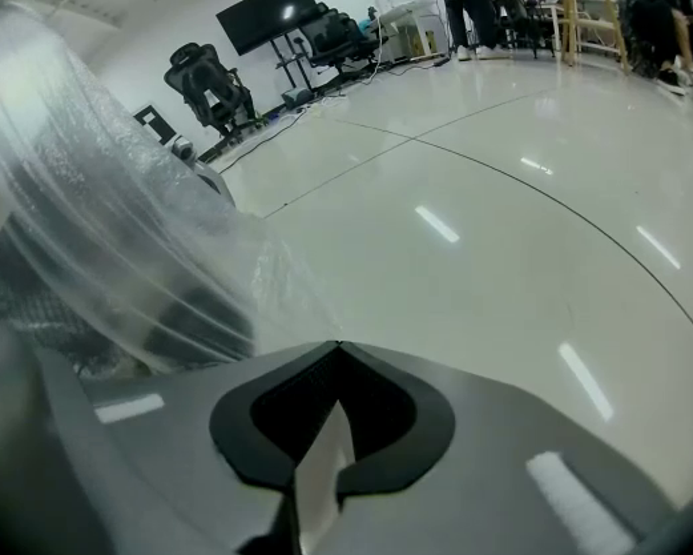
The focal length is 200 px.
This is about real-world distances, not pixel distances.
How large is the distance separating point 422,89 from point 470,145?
55.1cm

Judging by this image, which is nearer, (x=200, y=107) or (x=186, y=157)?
(x=186, y=157)

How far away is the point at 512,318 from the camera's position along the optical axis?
101mm

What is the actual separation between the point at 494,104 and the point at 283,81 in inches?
128.20

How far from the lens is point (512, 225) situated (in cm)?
13.1

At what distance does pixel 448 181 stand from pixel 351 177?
13.4 cm

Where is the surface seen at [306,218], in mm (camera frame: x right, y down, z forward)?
(-50, -73, 240)

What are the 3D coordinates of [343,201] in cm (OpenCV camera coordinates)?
(-0.3, -9.2, 23.3)

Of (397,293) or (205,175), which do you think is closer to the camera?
(397,293)

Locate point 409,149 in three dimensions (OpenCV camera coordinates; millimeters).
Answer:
(95, -188, 255)

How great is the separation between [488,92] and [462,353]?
0.617 meters

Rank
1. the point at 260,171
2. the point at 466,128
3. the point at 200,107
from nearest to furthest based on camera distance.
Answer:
the point at 466,128 → the point at 260,171 → the point at 200,107

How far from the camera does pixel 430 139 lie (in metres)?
0.254

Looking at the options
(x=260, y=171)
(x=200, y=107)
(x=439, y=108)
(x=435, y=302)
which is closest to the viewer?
(x=435, y=302)

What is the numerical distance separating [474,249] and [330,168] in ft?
0.884

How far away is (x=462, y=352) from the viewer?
10.5 cm

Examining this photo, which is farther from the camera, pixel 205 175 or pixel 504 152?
pixel 205 175

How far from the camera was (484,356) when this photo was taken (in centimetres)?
9.9

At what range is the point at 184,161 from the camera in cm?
18.9

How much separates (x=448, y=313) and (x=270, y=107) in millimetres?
3554

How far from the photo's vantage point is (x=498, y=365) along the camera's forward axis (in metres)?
0.093

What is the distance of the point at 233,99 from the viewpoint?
1.230 meters

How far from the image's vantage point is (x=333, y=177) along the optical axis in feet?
0.929
